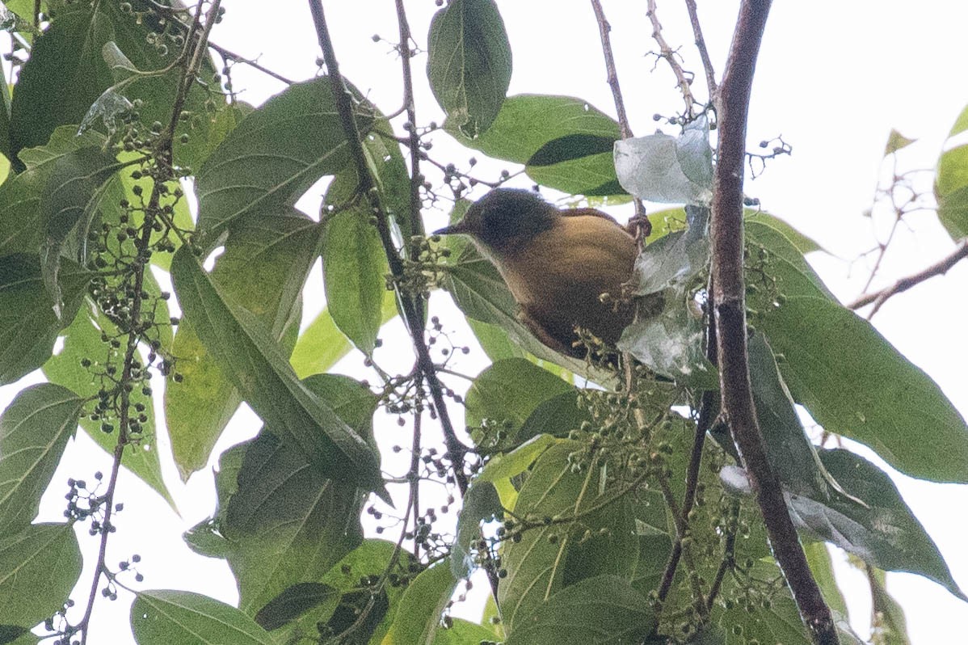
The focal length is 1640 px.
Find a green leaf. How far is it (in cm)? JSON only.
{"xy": [254, 288], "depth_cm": 57.3}
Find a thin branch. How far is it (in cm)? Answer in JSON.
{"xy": [248, 62], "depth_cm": 57.3}
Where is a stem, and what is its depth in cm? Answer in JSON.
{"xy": [140, 301], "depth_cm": 52.3}
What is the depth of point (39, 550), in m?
0.55
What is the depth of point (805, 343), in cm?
51.5
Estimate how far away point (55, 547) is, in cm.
54.7
